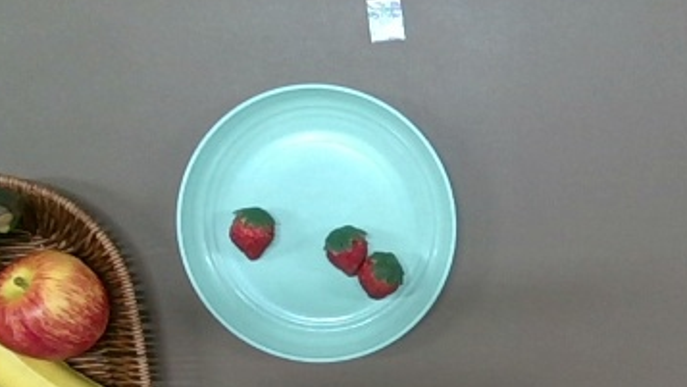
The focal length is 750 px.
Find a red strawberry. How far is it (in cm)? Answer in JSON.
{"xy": [254, 224], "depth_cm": 51.7}
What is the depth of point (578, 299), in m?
0.566
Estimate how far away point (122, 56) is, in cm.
52.9
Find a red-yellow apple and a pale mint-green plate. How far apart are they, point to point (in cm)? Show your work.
Red-yellow apple: at (45, 301), depth ≈ 48.7 cm
Pale mint-green plate: at (326, 156), depth ≈ 54.1 cm
Gap in the image plane ≈ 20.6 cm
Depth gap = 54.1 - 48.7 = 5.4 cm
Total distance = sqrt(gap in the image plane^2 + depth gap^2) = sqrt(20.6^2 + 5.4^2) = 21.3 cm
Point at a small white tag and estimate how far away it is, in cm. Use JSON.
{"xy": [387, 25], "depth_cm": 52.7}
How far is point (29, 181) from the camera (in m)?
0.547
